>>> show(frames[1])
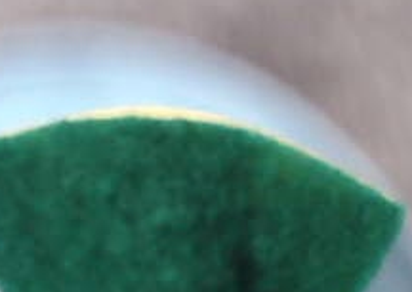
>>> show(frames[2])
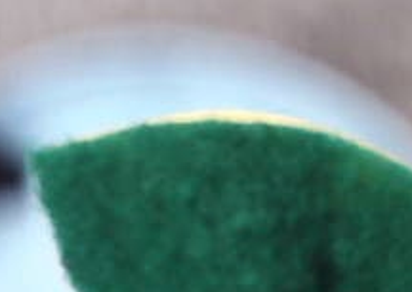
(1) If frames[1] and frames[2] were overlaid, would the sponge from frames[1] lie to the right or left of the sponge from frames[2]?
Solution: left
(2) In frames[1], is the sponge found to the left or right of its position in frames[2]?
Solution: left
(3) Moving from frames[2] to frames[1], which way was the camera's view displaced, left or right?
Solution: right
